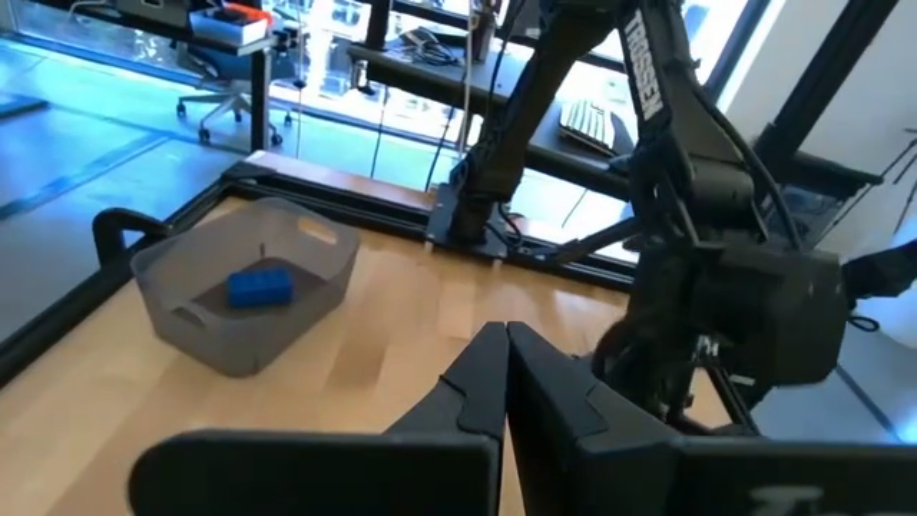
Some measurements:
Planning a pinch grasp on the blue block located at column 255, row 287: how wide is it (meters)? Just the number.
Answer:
0.042
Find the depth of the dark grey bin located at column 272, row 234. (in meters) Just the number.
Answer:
0.600
